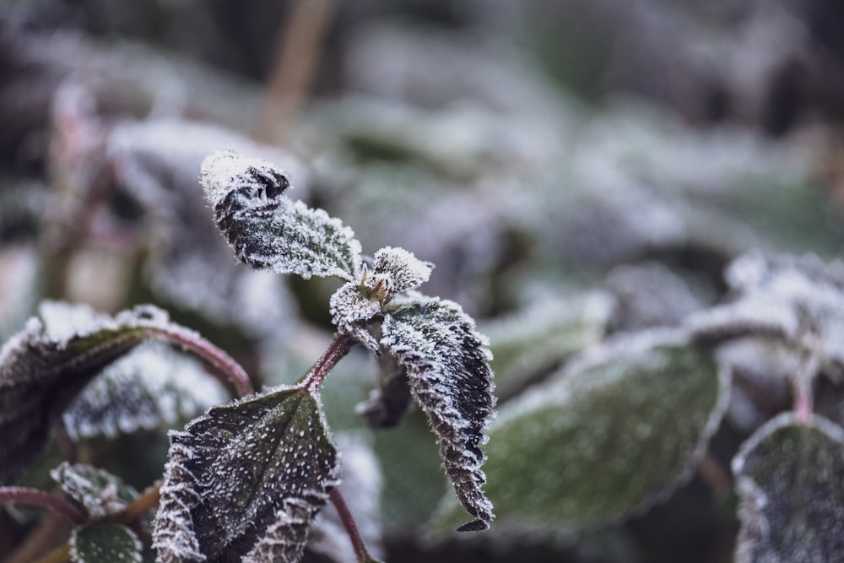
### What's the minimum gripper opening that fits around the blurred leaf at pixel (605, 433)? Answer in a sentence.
That'd be about 3.0 centimeters.

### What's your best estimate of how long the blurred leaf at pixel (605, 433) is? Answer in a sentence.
I'd put the blurred leaf at pixel (605, 433) at 5.9 centimeters.

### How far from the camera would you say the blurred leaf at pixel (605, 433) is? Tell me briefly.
Estimated at 23.1 centimeters.

